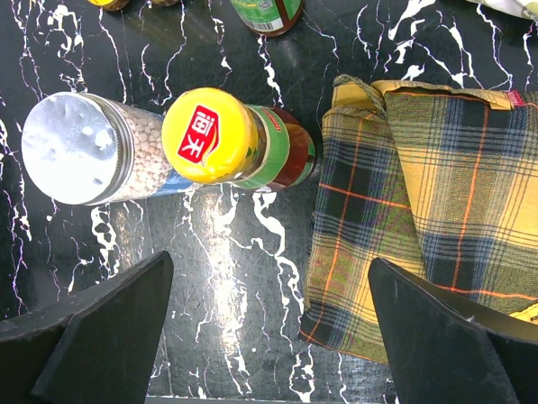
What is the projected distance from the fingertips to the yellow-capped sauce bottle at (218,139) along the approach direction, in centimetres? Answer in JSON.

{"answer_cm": 1.6}

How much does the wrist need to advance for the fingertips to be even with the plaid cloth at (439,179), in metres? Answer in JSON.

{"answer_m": 0.092}

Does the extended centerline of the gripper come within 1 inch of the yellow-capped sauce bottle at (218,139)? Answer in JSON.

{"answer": false}

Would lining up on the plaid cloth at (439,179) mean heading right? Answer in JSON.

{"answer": true}

